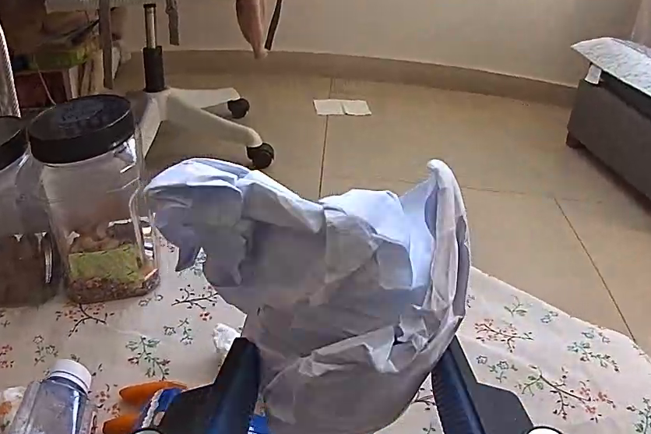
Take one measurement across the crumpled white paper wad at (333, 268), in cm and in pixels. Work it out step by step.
Real size ≈ 5.7 cm
Opposite edges: (244, 314), (463, 203)
Apparent size = sqrt((463 - 244)^2 + (314 - 203)^2) = 246 px
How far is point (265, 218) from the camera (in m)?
0.096
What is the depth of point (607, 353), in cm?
38.2
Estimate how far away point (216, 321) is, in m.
0.385
